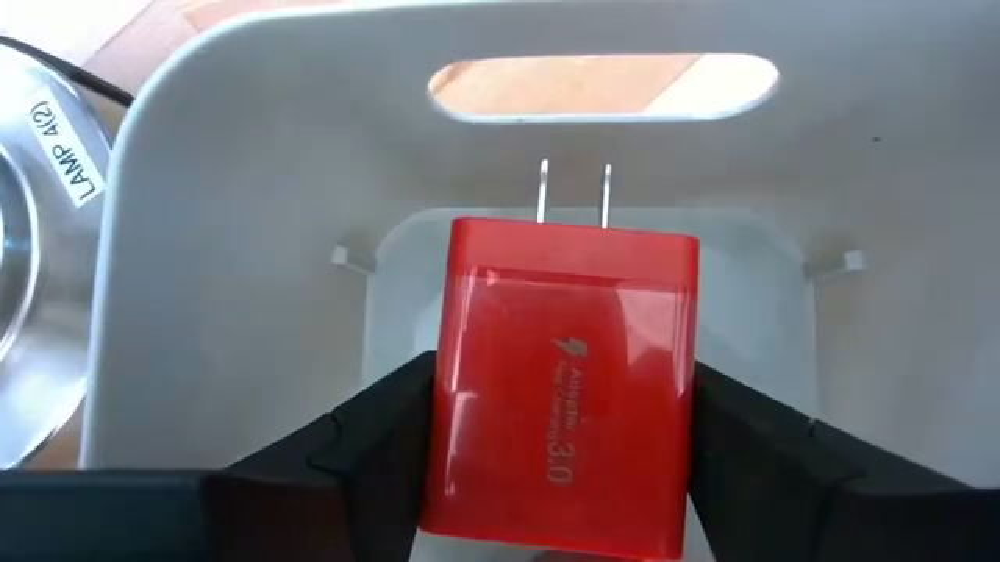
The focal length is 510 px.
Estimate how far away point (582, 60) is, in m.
0.150
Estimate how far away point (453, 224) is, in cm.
9.0
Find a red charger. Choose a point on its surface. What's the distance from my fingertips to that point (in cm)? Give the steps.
Where the fingertips would meet: at (551, 374), depth ≈ 11.0 cm
Red charger: at (557, 467), depth ≈ 8.2 cm
Ahead = object depth - fingertip depth = 8.2 - 11.0 = -2.8 cm
Right of the fingertips ≈ -0.2 cm
Down from the fingertips ≈ 1.1 cm
Straight-line distance = sqrt(ahead^2 + right^2 + down^2) = sqrt((-2.8)^2 + (-0.2)^2 + 1.1^2) = 3.0 cm
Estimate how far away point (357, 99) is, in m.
0.086
